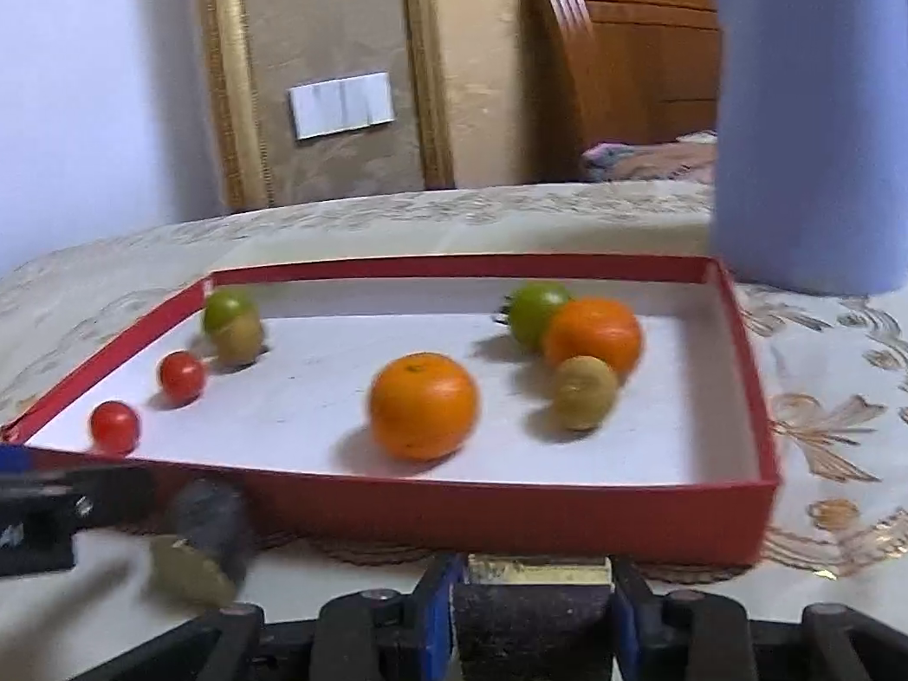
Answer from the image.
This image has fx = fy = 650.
If I push the blue kettle from its left side, will it move away from the centre or toward the centre of the photo? away from the centre
If a label said the blue kettle is longer than the orange located at 423,401, would the label be inaccurate? no
Imagine wiping the image blank with a sideways stroke beginning at the right border. Does the blue kettle vanish ahead of the centre point? yes
If a lidar swept both from the same distance, which of the blue kettle or the orange located at 423,401 would it hit with more beams? the blue kettle
To get the orange located at 423,401 sharp after focusing on the blue kettle, would the focus have to move closer in? yes
